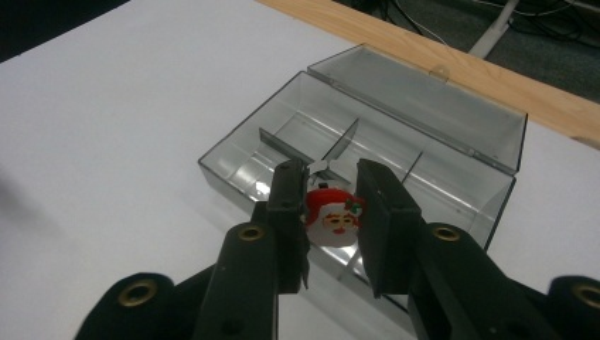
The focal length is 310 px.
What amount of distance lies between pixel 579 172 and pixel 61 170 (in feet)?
1.458

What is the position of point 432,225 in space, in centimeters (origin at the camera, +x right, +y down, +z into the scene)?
(3.3, 1.4, 7.5)

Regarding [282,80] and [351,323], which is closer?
[351,323]

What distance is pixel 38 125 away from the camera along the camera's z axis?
11.21 inches

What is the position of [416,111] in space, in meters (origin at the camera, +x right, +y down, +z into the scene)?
(0.115, -0.057, 0.301)

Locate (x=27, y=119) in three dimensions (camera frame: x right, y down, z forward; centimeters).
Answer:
(-25.7, -4.7, 28.8)

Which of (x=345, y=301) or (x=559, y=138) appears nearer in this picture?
(x=345, y=301)

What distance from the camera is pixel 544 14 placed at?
1.535 meters

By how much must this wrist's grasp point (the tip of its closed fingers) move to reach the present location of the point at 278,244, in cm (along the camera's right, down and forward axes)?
(-1.4, 1.2, -3.5)

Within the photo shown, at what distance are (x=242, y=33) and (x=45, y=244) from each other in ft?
0.944

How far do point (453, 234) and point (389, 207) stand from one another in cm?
1.6

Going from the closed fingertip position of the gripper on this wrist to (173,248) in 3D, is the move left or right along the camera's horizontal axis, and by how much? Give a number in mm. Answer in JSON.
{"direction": "left", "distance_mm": 101}

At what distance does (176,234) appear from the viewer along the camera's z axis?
229 mm

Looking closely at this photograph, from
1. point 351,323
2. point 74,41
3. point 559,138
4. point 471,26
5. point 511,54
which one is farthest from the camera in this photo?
point 471,26

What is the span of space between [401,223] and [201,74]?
0.307 meters

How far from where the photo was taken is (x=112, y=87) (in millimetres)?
316

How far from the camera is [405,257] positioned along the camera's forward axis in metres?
0.077

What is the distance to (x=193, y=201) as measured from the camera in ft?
0.801

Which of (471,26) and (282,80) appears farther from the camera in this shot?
(471,26)

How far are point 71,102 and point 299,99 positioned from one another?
0.226m

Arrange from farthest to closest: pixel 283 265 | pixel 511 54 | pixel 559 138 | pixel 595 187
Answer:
1. pixel 511 54
2. pixel 559 138
3. pixel 595 187
4. pixel 283 265

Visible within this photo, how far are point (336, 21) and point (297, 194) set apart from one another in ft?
1.327

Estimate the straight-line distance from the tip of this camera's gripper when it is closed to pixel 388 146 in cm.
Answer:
16.8

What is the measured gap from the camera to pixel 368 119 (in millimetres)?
259

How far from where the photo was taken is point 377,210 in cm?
8.1

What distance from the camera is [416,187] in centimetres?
24.9

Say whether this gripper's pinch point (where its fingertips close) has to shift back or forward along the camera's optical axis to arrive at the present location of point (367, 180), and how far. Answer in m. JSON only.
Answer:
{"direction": "back", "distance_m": 0.021}
